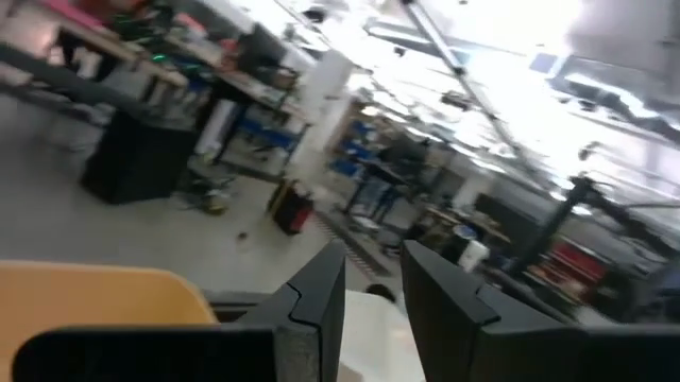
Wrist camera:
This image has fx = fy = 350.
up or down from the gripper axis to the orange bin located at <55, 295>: down
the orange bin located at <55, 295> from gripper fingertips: 26 cm
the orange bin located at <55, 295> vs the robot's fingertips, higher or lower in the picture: lower
